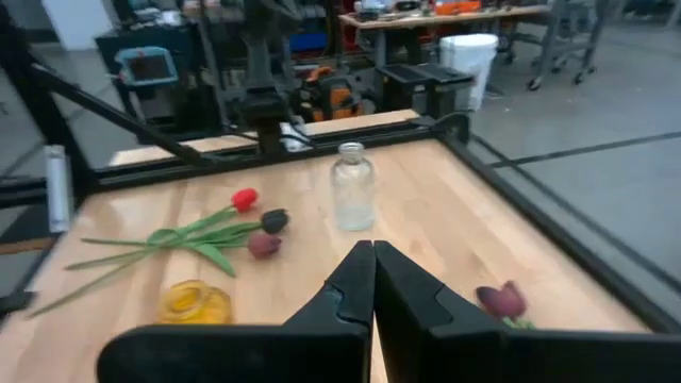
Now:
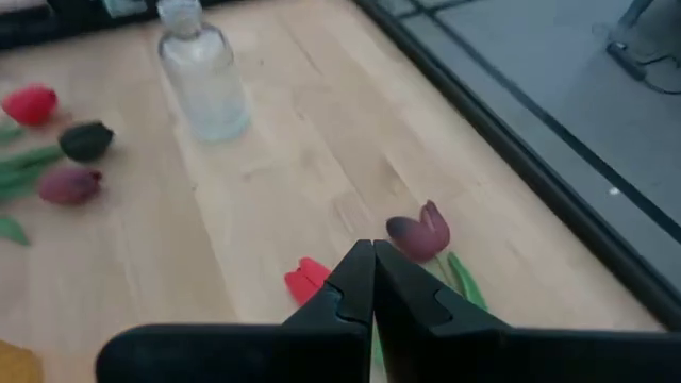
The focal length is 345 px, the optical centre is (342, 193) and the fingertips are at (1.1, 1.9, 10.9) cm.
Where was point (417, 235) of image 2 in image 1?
[499, 299]
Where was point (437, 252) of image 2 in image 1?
[516, 314]
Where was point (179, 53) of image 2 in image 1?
[344, 172]
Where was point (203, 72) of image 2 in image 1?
[356, 184]
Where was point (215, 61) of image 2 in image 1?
[364, 178]
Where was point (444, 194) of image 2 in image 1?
[522, 281]
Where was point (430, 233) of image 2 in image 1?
[509, 299]
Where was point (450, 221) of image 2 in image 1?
[527, 297]
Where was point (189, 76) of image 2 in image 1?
[347, 186]
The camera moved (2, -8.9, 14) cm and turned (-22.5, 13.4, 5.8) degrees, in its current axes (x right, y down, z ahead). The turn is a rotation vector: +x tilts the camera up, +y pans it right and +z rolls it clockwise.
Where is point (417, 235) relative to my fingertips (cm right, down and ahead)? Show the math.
Same point in image 1: (499, 299)
Lens distortion: small
With the camera's turn undone = (499, 299) rotated by (22.5, -13.4, -5.8) degrees = (408, 147)
Parallax in y = 147 - 235 = -88 px
Pixels from centre = 147 - 193 = -46 px
Depth = (focal length * move down - pixels from centre * move ahead) / parallax = (345 * (-8.9) - (-46) * 14) / (-88) = (-3070.5 - (-644)) / (-88) = -2426.5 / (-88) = 27.6 cm
Right of the camera = (x - centre x) * depth / focal length = (417 - 342) * 27.6 / 345 = 6.0 cm
Down from the camera = (y - centre y) * depth / focal length = (235 - 193) * 27.6 / 345 = 3.4 cm
Offset = (right, down, depth) - fingertips = (6.0, 3.4, 27.6) - (1.1, 1.9, 10.9) = (4.9, 1.5, 16.7) cm
Would the fingertips close on that exact spot? no
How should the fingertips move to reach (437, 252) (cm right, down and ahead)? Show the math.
Same point in image 1: (516, 314)
Lens distortion: small
With the camera's turn undone = (516, 314) rotated by (22.5, -13.4, -5.8) degrees = (421, 158)
Parallax in y = 158 - 252 = -94 px
Pixels from centre = 158 - 193 = -35 px
Depth = (focal length * move down - pixels from centre * move ahead) / parallax = (345 * (-8.9) - (-35) * 14) / (-94) = (-3070.5 - (-490)) / (-94) = -2580.5 / (-94) = 27.5 cm
Right of the camera = (x - centre x) * depth / focal length = (437 - 342) * 27.5 / 345 = 7.6 cm
Down from the camera = (y - centre y) * depth / focal length = (252 - 193) * 27.5 / 345 = 4.7 cm
Offset = (right, down, depth) - fingertips = (7.6, 4.7, 27.5) - (1.1, 1.9, 10.9) = (6.5, 2.8, 16.6) cm
Would the fingertips close on that exact spot? no
